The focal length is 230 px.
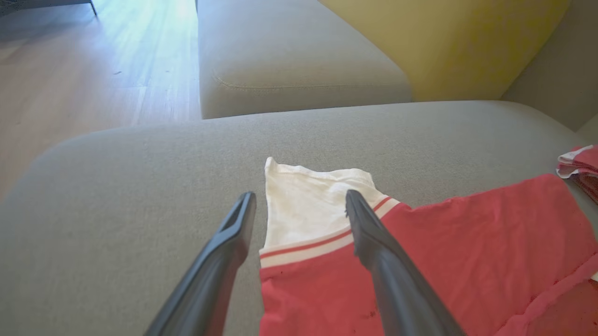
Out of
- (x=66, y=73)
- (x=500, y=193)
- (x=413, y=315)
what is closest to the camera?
(x=413, y=315)

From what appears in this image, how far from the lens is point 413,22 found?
653 millimetres

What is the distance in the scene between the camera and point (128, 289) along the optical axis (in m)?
0.180

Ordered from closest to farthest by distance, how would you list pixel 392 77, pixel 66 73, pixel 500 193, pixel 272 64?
pixel 500 193 < pixel 272 64 < pixel 392 77 < pixel 66 73

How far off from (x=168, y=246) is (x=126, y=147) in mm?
170

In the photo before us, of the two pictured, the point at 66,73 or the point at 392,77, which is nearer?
the point at 392,77

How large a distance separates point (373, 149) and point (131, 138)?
1.106ft

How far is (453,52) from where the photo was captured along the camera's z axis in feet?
1.875

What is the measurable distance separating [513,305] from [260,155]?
1.018 feet

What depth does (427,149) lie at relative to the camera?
342 mm

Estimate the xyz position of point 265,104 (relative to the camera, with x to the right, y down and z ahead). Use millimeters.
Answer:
(-75, -164, 508)

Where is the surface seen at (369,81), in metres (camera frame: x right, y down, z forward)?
(0.178, -0.247, 0.580)

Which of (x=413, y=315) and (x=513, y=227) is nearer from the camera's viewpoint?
(x=413, y=315)

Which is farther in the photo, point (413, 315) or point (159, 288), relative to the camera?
point (159, 288)

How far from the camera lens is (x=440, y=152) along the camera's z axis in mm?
341

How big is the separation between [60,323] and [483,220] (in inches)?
16.09

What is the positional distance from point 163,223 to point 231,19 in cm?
72.7

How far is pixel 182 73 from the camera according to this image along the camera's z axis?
113.3 centimetres

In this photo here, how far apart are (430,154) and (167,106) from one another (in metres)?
0.997

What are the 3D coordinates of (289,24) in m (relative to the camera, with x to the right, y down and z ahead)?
(-0.030, -0.491, 0.721)

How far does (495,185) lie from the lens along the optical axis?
307mm

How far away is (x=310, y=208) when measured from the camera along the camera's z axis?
24.5 centimetres

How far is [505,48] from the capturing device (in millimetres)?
559
